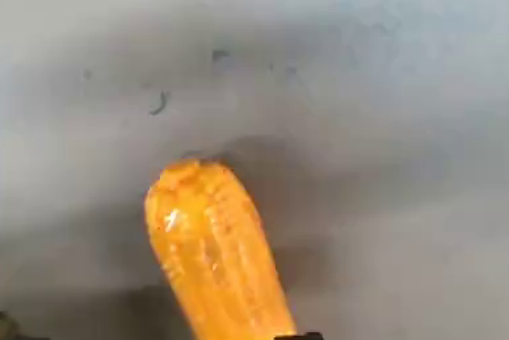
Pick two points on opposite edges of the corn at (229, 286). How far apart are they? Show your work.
Real span: about 4.3 cm
Endpoints: (183, 309), (274, 265)
Apparent span = sqrt((274 - 183)^2 + (309 - 265)^2) = 101 px
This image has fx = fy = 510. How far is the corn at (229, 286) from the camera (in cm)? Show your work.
Distance = focal length * real span / apparent span = 510 * 4.3 / 101 = 21.7 cm
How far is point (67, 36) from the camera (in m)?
0.226
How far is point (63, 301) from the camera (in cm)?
27.0
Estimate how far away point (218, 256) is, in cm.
20.2
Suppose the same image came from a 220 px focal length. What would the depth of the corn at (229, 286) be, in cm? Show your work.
Distance = focal length * real span / apparent span = 220 * 4.3 / 101 = 9.4 cm
